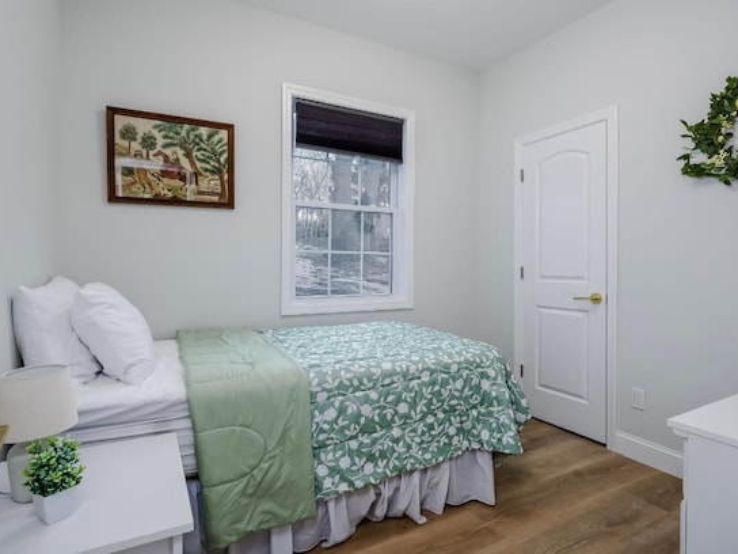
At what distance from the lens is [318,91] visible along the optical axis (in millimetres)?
3019

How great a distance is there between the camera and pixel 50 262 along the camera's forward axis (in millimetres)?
2140

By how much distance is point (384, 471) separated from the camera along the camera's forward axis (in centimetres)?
181

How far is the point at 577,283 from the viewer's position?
2.98 metres

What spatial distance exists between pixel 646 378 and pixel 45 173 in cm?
352

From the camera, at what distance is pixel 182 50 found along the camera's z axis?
2.59m

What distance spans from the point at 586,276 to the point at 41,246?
3213mm

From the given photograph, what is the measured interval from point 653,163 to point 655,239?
0.45 meters

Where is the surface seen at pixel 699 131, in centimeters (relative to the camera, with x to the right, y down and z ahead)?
(176, -78, 231)

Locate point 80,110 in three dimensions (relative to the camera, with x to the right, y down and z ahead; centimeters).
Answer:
(-167, -96, 234)

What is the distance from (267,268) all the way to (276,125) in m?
1.00

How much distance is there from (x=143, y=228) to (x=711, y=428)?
9.09 feet

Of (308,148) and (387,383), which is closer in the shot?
(387,383)

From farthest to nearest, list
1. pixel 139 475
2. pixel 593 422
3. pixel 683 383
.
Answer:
pixel 593 422
pixel 683 383
pixel 139 475

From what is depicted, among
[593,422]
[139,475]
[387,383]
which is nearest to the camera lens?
[139,475]

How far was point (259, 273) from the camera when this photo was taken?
9.38 feet

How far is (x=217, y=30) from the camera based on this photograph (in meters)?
2.69

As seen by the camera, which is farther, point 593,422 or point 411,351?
point 593,422

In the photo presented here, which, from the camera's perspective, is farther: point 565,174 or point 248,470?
point 565,174

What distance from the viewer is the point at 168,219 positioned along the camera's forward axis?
8.45ft

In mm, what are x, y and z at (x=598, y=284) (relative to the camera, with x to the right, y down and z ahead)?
(1524, 50, 2846)

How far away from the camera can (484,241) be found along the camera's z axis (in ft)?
12.2

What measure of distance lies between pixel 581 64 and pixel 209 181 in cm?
266
